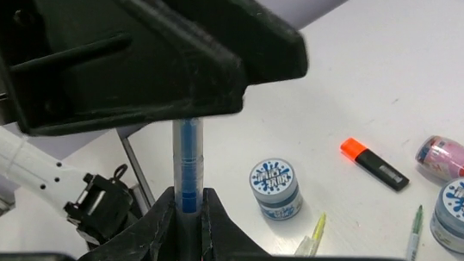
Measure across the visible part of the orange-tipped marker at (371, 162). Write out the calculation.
Real size ≈ 10.6 cm
Edges: (343, 142), (405, 186)
Size in pixels = sqrt((405 - 343)^2 + (186 - 142)^2) = 76 px
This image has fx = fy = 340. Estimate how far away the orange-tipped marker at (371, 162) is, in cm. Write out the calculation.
Distance = focal length * real size / size in pixels = 340 * 10.6 / 76 = 47.4 cm
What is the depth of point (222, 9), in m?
0.113
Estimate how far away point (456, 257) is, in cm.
38.8
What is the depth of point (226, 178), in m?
0.575
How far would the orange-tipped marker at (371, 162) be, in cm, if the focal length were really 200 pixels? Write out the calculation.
Distance = focal length * real size / size in pixels = 200 * 10.6 / 76 = 27.9 cm
